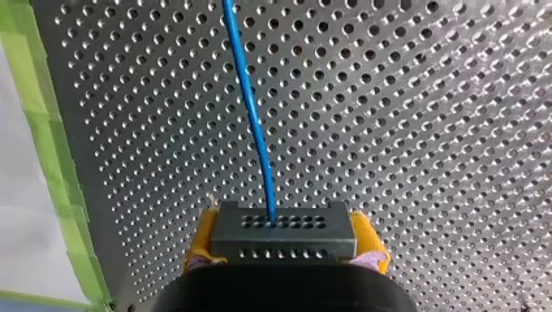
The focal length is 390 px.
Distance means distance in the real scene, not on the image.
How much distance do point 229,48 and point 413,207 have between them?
24.3 cm

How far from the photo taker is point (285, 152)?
1.286ft

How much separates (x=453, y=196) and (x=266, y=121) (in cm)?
20.2

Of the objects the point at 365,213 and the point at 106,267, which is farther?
the point at 106,267

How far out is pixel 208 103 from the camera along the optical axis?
1.229 ft

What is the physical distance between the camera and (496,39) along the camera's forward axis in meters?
0.303

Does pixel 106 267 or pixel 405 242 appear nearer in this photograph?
pixel 405 242

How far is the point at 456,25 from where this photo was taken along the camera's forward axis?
0.301 m

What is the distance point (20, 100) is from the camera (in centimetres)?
40.2

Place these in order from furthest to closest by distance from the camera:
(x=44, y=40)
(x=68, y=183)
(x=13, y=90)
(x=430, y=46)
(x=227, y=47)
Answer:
(x=68, y=183) → (x=13, y=90) → (x=44, y=40) → (x=227, y=47) → (x=430, y=46)

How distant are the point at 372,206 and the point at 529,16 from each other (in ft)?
0.707

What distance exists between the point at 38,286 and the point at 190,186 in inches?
14.29

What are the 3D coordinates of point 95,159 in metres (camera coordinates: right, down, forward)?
(-0.200, -0.009, 0.433)

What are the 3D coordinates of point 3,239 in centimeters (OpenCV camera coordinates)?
(-38.9, 10.3, 55.6)

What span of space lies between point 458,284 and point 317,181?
0.221 m

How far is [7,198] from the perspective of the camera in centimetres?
50.2

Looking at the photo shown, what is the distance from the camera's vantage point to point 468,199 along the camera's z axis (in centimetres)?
39.7

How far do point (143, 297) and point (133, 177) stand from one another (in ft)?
0.748

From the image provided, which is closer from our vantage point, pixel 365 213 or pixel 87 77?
pixel 87 77

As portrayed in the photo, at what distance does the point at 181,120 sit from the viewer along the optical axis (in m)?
0.387

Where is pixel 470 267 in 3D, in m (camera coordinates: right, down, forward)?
(0.219, 0.114, 0.447)

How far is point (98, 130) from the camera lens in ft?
1.353

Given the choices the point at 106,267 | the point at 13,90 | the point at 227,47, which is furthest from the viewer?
the point at 106,267
